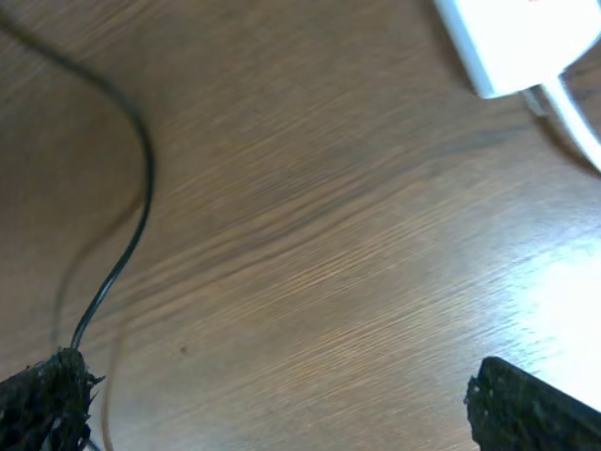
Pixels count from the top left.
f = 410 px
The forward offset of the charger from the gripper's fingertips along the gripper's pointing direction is 163mm.
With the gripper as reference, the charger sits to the right.
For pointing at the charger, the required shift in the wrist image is up.
